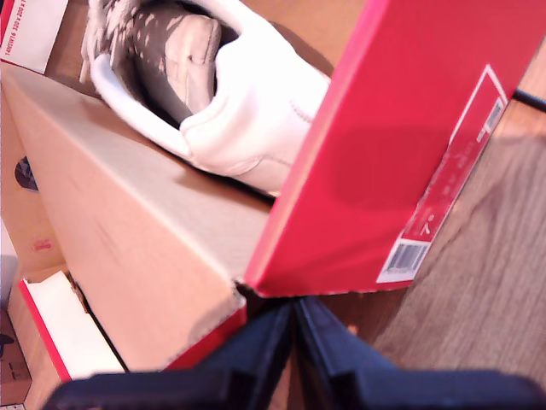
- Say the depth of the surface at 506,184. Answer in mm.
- Its depth is about 165 mm.
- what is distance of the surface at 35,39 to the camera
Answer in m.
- Looks like 0.315 m.
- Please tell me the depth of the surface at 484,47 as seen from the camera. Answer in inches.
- Around 4.9 in.
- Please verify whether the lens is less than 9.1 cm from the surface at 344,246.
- no
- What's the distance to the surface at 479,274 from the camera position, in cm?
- I'd estimate 16.6 cm.
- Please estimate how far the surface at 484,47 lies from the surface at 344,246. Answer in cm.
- Estimated: 7.9 cm.
